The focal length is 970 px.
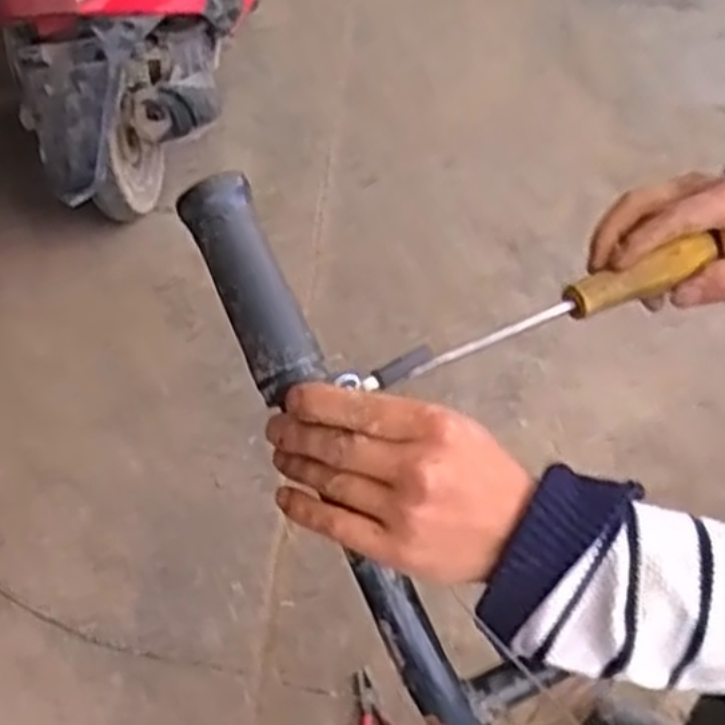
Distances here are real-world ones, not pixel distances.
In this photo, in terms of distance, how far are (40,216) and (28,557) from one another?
1.165 m

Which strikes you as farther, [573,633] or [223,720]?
[223,720]

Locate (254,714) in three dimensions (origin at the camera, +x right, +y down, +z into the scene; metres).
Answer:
(-0.181, 0.583, 1.583)

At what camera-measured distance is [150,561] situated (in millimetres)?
1789

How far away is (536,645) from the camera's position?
0.465 meters

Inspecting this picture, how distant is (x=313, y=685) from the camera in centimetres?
162.1

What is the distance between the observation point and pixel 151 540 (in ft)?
5.988

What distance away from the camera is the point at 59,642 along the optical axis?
162.6 cm

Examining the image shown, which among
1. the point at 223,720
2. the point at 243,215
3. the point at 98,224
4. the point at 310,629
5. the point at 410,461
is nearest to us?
the point at 410,461

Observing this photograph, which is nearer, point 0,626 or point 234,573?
point 0,626

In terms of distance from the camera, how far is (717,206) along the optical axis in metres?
0.576

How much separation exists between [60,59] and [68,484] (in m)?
1.132

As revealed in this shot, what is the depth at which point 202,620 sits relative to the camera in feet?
5.605

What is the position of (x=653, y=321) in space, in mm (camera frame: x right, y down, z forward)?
(694, -100, 2458)

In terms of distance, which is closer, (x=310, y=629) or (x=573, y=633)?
(x=573, y=633)

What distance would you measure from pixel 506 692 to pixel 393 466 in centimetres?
14.9

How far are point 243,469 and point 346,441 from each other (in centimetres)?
157.8

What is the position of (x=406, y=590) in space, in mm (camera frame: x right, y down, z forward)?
(20, 113, 482)

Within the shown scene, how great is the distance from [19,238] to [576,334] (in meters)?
1.480

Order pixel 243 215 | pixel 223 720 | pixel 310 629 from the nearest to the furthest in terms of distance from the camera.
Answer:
pixel 243 215 → pixel 223 720 → pixel 310 629

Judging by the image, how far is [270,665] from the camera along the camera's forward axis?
5.436 ft

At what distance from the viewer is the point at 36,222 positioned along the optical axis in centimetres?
257.5

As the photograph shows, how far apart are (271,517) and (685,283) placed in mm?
1399
